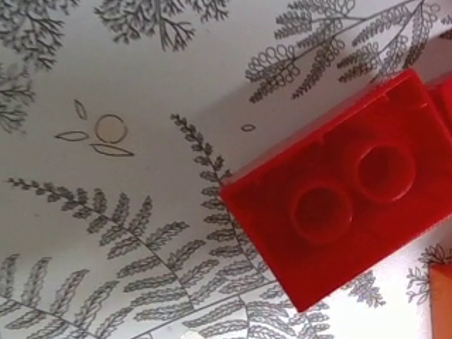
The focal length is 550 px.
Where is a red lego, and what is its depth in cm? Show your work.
Pixel: (351, 188)
Opposite edges: (258, 251), (448, 128)
Size in the image = √((448 − 258)² + (251 − 128)²) = 226 px
Physical size ≈ 4.7 cm
Depth = focal length × physical size ÷ size in the image = 550 × 4.7 ÷ 226 = 11.4 cm
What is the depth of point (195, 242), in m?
0.140
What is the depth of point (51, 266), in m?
0.139
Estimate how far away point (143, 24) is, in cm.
13.2
